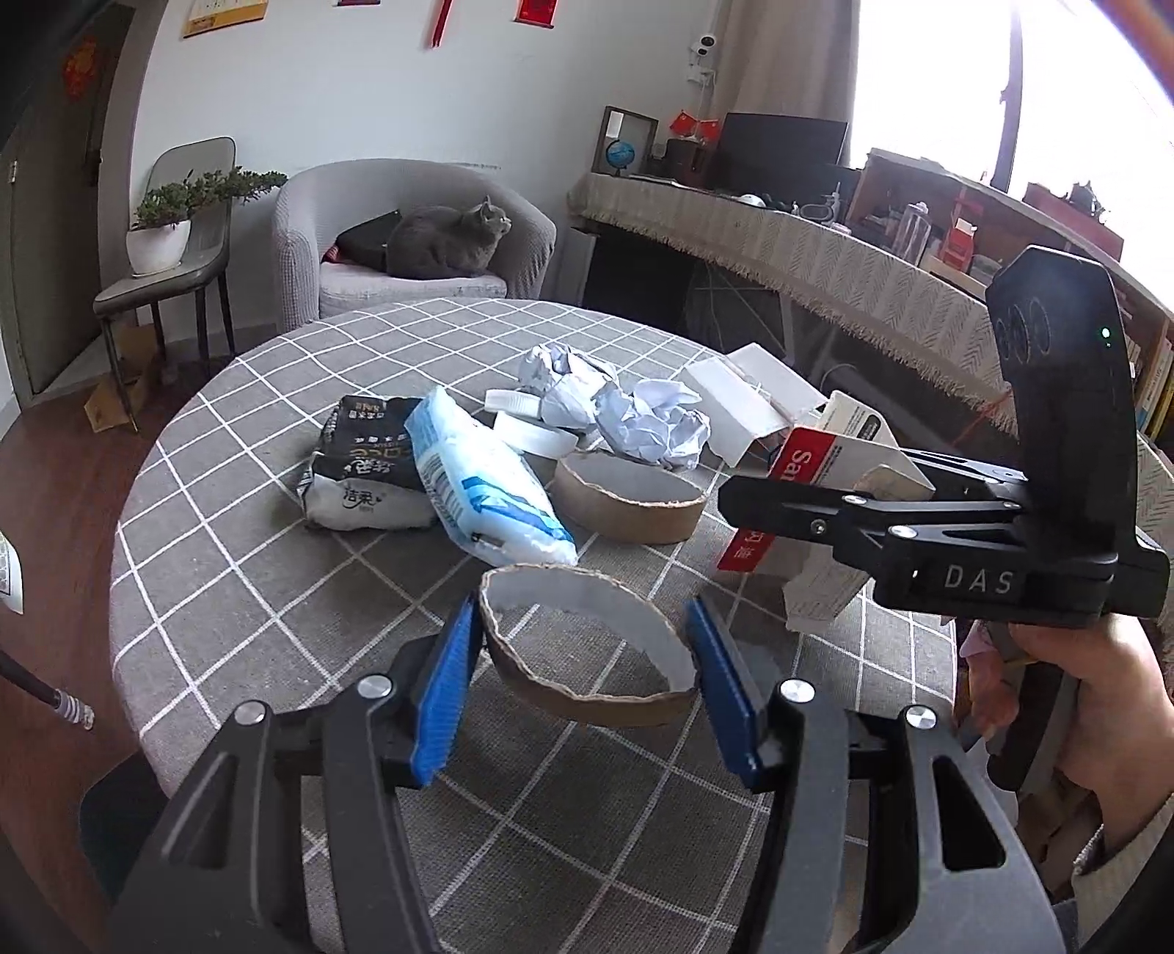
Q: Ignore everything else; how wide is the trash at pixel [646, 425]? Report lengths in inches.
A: 2.1
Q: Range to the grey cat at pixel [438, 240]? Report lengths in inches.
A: 36.1
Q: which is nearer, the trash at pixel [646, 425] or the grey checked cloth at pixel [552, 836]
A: grey checked cloth
